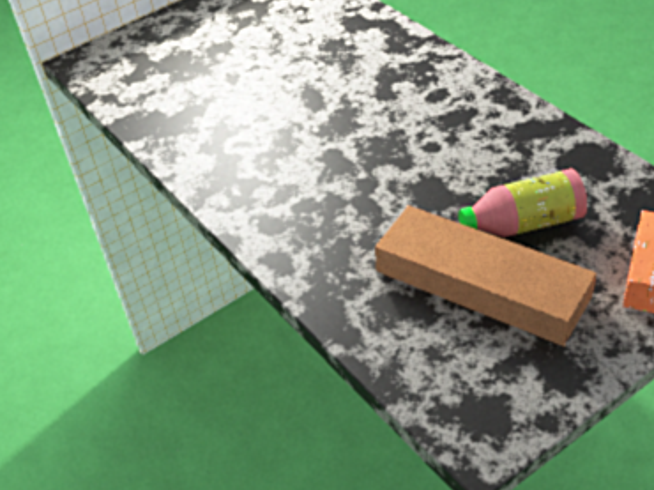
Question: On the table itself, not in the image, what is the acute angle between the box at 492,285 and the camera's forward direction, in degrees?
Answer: 53

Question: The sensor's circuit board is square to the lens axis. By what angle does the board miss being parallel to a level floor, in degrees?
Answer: 45

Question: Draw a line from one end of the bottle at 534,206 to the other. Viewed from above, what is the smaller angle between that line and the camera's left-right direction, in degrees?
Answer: 15

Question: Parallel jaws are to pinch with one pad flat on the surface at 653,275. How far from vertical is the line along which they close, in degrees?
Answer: 1

